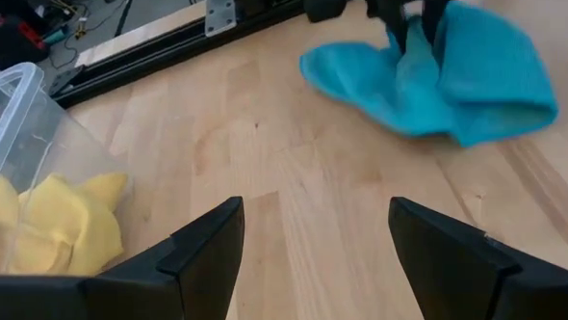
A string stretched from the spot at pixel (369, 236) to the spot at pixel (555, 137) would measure 0.167 meters.
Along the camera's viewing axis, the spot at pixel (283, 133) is 0.338 meters out.
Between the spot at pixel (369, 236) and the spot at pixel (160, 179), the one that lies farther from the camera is the spot at pixel (160, 179).
